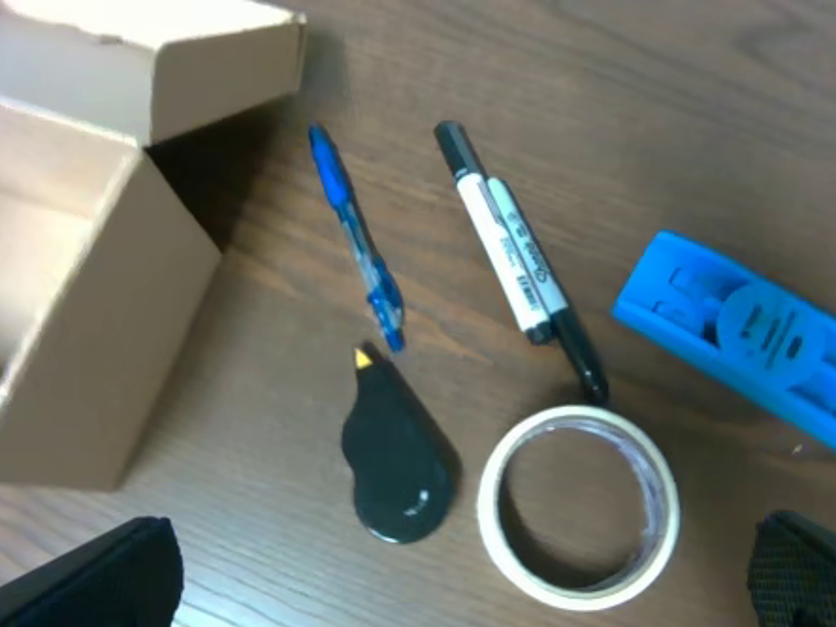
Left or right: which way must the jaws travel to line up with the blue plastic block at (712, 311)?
right
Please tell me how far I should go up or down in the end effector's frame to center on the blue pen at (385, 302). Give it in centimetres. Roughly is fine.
down by 4 cm
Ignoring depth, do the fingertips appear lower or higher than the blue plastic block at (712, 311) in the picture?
lower
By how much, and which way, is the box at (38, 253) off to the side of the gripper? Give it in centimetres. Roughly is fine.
left by 23 cm
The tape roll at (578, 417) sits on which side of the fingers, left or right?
right
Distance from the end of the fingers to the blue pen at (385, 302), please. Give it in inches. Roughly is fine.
9 in
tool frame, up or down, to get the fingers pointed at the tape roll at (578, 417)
down
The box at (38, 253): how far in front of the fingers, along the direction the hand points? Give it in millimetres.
244 mm
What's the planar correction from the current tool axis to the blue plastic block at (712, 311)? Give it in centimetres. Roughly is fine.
right by 13 cm / down by 4 cm
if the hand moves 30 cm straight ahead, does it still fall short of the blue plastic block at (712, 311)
no
